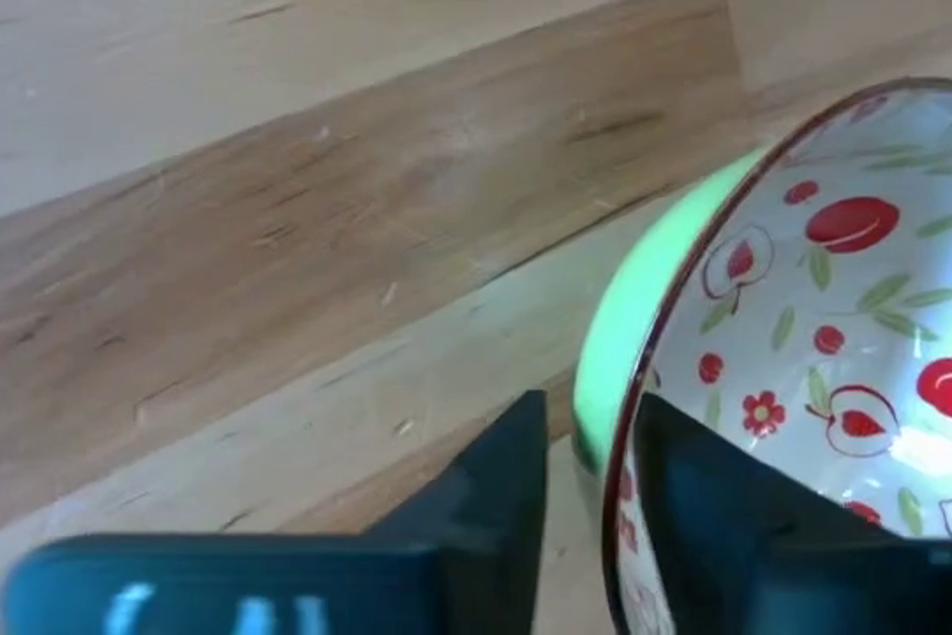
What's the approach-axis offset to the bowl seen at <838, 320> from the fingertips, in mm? It's 34 millimeters.
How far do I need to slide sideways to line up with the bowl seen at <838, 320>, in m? Looks like 0.061 meters to the right.
